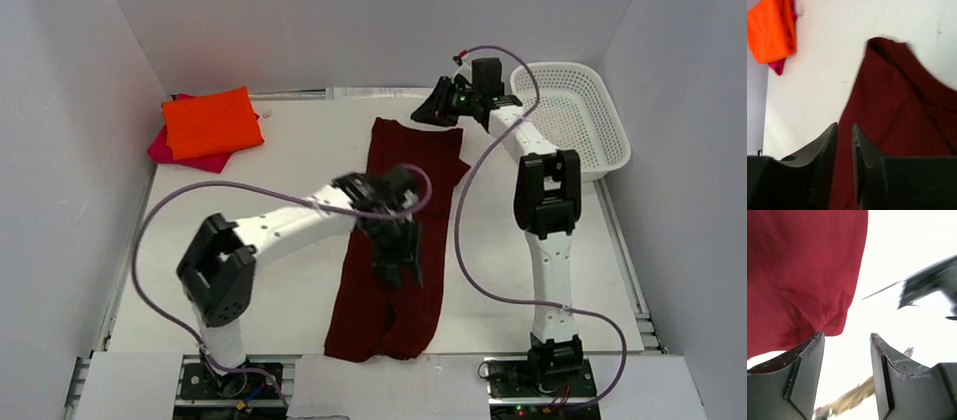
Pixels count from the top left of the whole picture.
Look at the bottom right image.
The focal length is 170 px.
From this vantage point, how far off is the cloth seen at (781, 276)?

around 0.191 meters

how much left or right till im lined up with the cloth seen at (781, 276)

0.074 meters to the left

